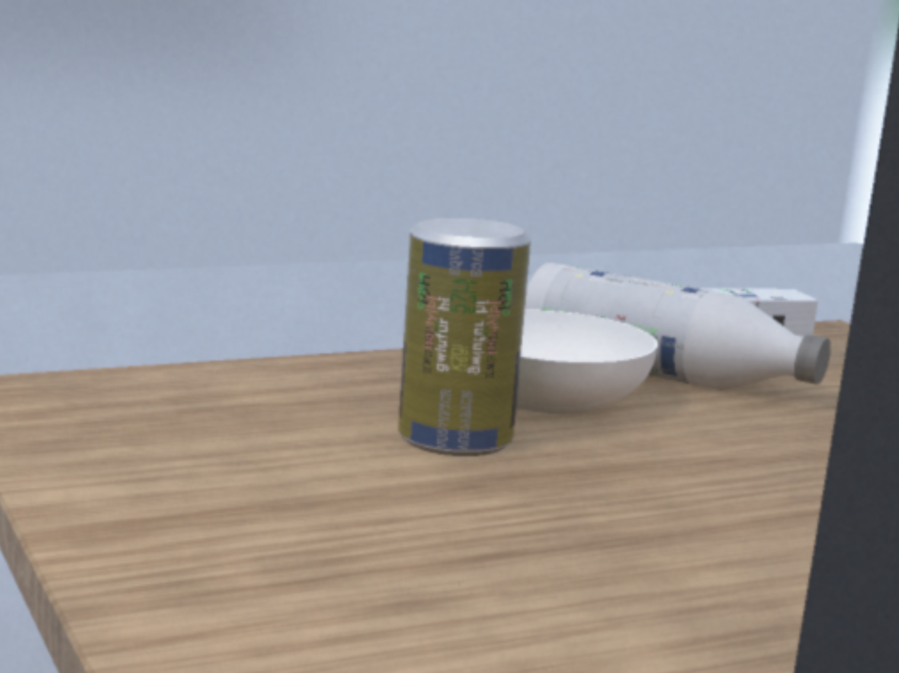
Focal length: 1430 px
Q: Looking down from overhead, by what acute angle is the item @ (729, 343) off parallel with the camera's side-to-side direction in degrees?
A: 31 degrees.
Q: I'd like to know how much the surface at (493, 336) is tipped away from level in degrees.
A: 90 degrees.
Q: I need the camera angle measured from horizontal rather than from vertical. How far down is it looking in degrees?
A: 14 degrees.
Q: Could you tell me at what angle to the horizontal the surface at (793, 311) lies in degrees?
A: 90 degrees.
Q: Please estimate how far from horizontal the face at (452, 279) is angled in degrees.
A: 90 degrees.
